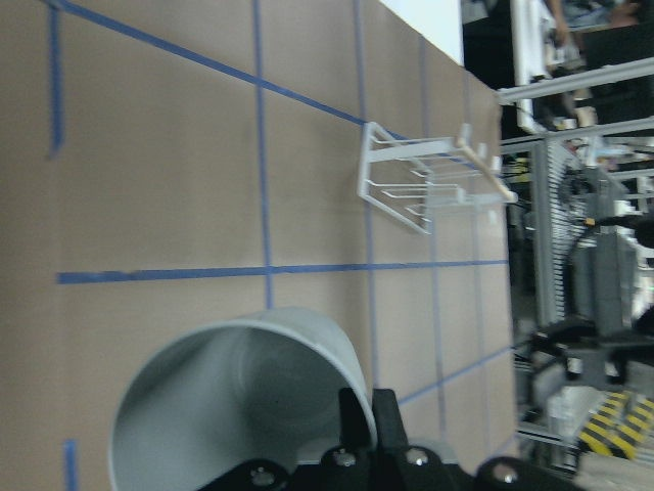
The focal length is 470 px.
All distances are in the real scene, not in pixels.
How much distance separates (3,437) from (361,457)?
1.232 ft

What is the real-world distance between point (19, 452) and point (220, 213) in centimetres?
28.8

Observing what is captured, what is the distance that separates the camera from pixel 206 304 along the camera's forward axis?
1.707 ft

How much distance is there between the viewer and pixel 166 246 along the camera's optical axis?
48.4 cm

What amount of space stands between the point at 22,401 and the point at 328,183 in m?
0.46

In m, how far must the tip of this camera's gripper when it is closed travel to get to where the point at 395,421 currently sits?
0.03

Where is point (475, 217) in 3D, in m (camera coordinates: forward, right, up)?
(1.158, 0.356, 0.073)

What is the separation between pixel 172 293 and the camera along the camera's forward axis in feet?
1.60

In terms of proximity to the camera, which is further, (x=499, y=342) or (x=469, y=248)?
(x=499, y=342)

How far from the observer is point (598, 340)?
34.9 cm

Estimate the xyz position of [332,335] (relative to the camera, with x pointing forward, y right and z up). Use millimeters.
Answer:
(171, 1, -32)

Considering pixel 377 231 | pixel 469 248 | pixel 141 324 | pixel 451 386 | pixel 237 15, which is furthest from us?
pixel 469 248

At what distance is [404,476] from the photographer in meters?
0.11

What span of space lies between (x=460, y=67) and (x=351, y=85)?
0.48m

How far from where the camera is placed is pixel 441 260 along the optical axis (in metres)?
1.00

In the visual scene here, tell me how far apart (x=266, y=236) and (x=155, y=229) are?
15.4 cm

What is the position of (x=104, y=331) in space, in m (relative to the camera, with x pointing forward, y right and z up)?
(0.432, -0.205, -0.077)

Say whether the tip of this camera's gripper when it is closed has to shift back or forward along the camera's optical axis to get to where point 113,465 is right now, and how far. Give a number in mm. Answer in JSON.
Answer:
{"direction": "back", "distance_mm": 19}

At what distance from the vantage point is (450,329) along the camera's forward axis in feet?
3.32

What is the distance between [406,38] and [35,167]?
2.386 feet

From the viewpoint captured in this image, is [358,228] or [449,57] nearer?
[358,228]

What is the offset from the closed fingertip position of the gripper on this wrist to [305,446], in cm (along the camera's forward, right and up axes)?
(4.3, -2.3, -2.8)

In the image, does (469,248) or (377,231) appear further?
(469,248)

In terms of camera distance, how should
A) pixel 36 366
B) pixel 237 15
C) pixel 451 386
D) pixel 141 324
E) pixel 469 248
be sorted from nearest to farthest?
pixel 36 366, pixel 141 324, pixel 237 15, pixel 451 386, pixel 469 248

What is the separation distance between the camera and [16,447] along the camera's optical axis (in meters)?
0.37

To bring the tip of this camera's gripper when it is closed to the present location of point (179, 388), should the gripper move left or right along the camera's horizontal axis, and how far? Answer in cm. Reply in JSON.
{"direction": "left", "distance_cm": 6.9}

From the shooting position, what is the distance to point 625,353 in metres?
0.32
